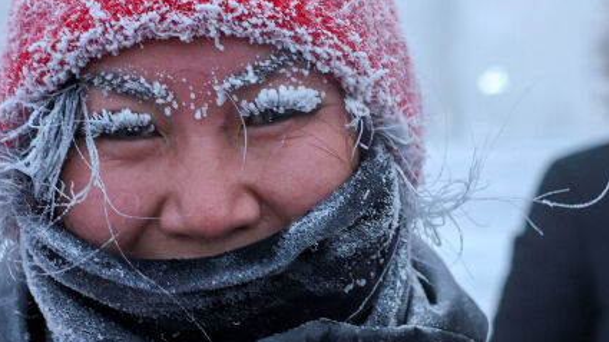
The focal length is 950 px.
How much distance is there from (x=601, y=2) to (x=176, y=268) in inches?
97.0

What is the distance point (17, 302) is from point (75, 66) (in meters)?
0.28

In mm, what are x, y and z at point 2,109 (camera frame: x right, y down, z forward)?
(-337, -70, 1124)

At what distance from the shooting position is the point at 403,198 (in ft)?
3.65

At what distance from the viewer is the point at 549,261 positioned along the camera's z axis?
88.1 inches

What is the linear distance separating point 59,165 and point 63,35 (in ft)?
0.46

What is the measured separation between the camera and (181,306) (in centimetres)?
100

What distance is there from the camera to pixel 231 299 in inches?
39.4

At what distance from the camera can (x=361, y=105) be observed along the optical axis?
3.50 feet

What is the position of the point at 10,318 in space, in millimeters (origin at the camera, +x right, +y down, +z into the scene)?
(-321, 163, 1107)

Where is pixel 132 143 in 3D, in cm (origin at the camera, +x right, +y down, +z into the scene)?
(-18, -3, 103)

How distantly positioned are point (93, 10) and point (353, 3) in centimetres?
29

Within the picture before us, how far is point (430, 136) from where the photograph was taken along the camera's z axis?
1272mm

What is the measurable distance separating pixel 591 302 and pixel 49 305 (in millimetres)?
1553

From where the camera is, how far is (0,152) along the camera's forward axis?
3.77ft

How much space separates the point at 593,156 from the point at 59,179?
1567 millimetres

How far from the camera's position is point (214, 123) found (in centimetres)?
100

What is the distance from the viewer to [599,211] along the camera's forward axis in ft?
7.39
